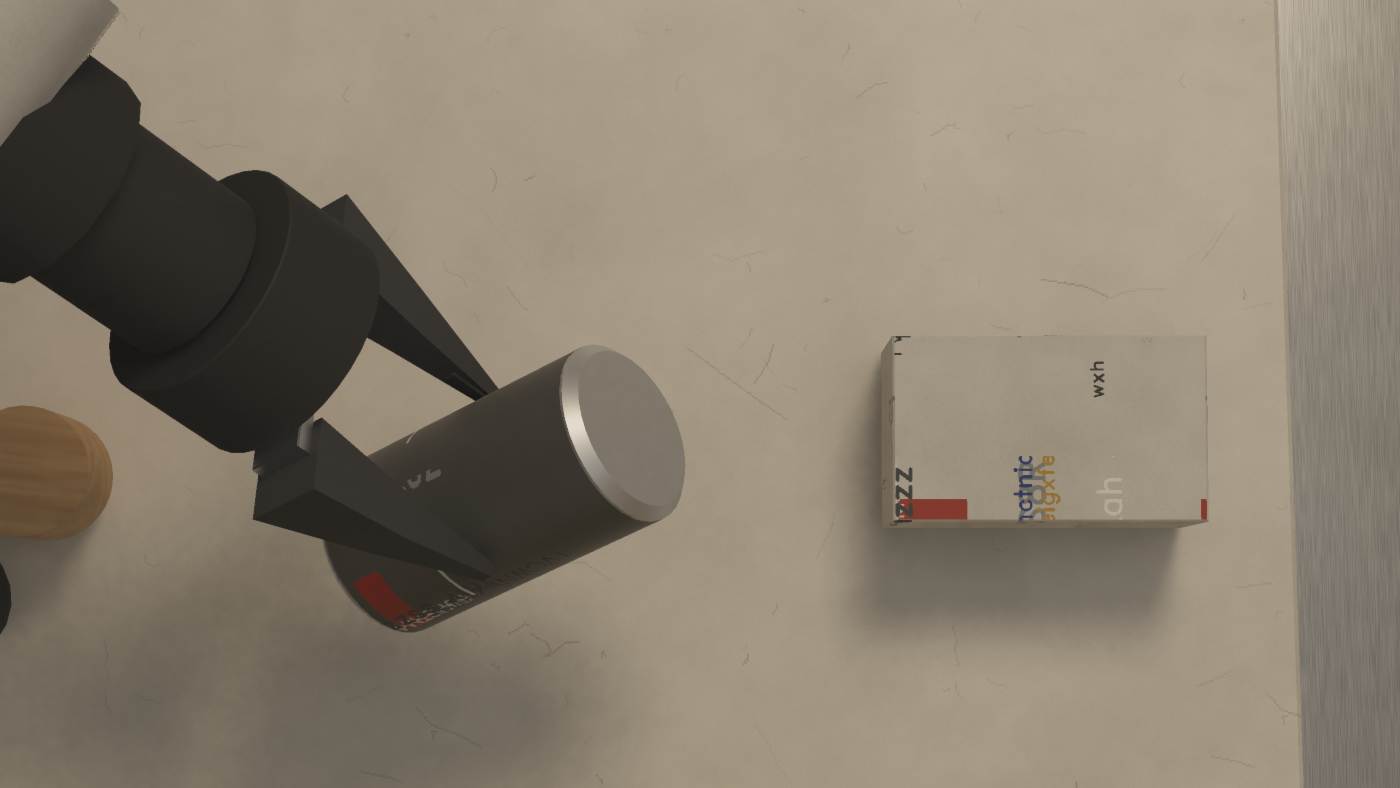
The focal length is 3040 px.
### How far is the surface at (1399, 189) from where the picture was taken? Give it in cm. Just the number.
200.7

### Would you say the surface at (1315, 784) or the can at (525, 484) is farther from the camera?
surface at (1315, 784)

### Distance of the surface at (19, 485) from the lens? Give it in cm. Just the number.
117.7

### Hey, which is nearer the camera, the surface at (100, 317) or the surface at (19, 506)?
surface at (100, 317)

### Estimate depth: the surface at (738, 386). Give it in cm. Just the number.
123.0

